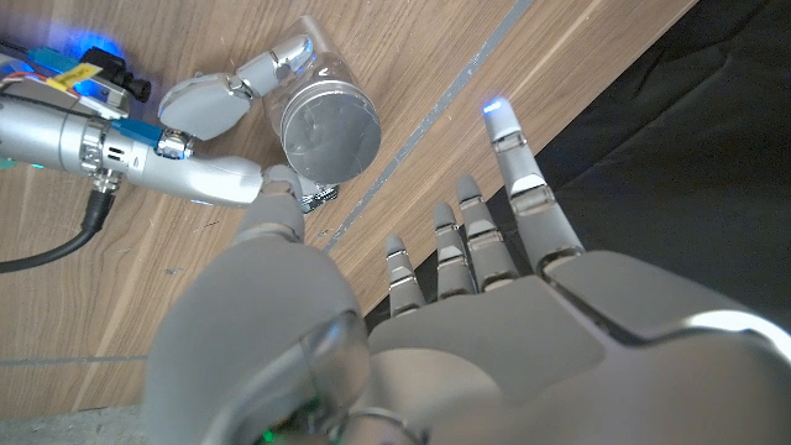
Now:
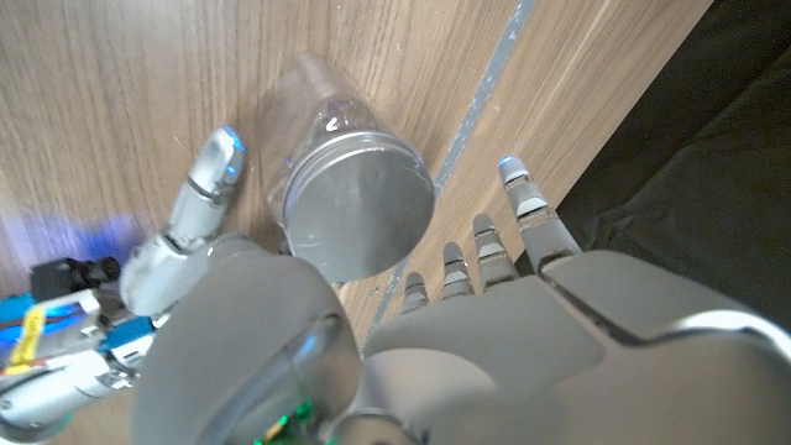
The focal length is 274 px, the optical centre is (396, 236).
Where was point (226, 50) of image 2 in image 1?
out of view
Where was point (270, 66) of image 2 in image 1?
[311, 19]
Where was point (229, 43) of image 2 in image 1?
out of view
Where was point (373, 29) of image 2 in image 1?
[386, 26]
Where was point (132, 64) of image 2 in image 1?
out of view
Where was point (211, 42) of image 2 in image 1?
out of view
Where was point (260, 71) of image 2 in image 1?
[304, 19]
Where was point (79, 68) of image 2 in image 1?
out of view
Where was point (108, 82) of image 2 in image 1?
out of view
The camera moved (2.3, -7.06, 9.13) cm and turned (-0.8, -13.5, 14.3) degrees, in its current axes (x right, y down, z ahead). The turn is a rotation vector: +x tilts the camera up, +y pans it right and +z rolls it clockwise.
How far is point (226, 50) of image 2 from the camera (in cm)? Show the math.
Same point in image 1: out of view, so can't triangulate
Depth by eye ≈ 17.4 cm
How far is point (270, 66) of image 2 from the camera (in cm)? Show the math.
Same point in image 1: (311, 19)
Lens distortion: small, but non-square pixels can throw off triangulation
Depth by eye ≈ 18.7 cm
